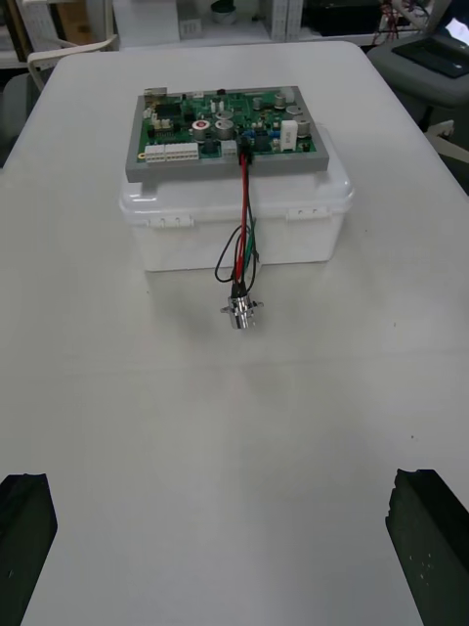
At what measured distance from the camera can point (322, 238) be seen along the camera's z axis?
0.438 metres

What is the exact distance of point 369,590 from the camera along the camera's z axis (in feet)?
0.913

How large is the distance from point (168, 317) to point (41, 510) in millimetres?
345

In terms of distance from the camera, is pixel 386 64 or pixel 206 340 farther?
pixel 386 64

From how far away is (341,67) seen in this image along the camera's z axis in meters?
0.881

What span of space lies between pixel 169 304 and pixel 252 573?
0.276 meters

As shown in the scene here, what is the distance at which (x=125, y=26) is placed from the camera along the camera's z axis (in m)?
2.283

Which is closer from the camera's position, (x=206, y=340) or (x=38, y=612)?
(x=38, y=612)

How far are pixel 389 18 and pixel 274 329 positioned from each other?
296.2 centimetres

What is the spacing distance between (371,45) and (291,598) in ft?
10.627

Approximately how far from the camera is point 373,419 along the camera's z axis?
35.9 cm

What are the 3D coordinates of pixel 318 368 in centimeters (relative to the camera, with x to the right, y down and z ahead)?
(8.9, 5.8, 39.3)

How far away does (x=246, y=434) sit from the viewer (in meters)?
0.352

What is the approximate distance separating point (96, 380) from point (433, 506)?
35.4cm

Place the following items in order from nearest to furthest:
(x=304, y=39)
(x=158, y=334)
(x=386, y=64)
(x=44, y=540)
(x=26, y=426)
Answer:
(x=44, y=540), (x=26, y=426), (x=158, y=334), (x=386, y=64), (x=304, y=39)

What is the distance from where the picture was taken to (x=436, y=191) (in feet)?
1.906

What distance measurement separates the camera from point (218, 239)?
42.8 cm

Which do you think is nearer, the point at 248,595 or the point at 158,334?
the point at 248,595

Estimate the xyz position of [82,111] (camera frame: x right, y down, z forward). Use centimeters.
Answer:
(-29.4, -39.5, 75.1)

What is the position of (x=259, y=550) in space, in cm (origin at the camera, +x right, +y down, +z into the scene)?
(2.2, 18.6, 29.6)

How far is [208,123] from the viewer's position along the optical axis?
378mm

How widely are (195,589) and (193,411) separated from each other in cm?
14.0

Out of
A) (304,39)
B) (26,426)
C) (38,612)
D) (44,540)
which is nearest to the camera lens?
(44,540)
